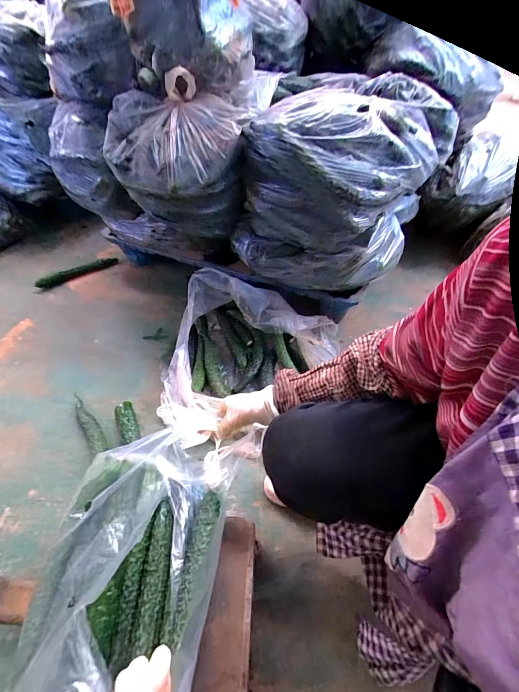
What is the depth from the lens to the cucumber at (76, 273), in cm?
125.2
